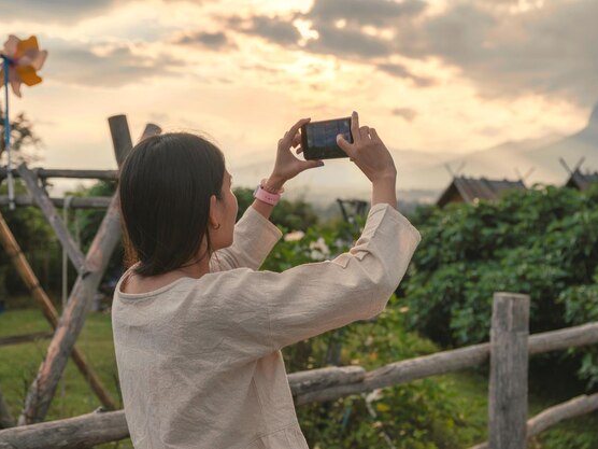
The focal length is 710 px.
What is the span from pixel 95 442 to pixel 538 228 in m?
6.35

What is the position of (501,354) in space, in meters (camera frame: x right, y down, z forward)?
(1.02, 0.65, 3.54)

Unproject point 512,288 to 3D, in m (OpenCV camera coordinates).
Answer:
(2.05, 0.61, 6.79)

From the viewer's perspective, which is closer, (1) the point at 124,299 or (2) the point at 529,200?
(1) the point at 124,299

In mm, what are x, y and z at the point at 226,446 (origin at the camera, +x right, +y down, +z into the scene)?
(-126, 385, 1229)

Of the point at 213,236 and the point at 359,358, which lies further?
the point at 359,358

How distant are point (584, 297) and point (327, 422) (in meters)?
3.05

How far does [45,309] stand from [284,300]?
3.69 metres

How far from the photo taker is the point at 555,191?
7769mm

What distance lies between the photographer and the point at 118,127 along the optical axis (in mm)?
3524

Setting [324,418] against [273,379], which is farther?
[324,418]

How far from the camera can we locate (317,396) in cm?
287

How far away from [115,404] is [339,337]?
6.24 ft

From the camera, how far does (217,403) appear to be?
1230mm

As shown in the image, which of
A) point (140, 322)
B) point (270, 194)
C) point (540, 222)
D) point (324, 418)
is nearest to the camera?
point (140, 322)

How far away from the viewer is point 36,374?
3.71m

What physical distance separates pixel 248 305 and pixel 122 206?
1.00ft

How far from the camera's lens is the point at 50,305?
14.7ft

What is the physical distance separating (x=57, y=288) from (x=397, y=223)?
12.9 meters

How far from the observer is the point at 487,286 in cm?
692

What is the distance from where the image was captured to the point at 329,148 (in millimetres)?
1430

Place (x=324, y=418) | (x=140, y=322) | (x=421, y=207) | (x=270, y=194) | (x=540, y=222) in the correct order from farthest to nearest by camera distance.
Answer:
(x=421, y=207) → (x=540, y=222) → (x=324, y=418) → (x=270, y=194) → (x=140, y=322)

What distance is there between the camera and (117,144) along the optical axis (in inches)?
139
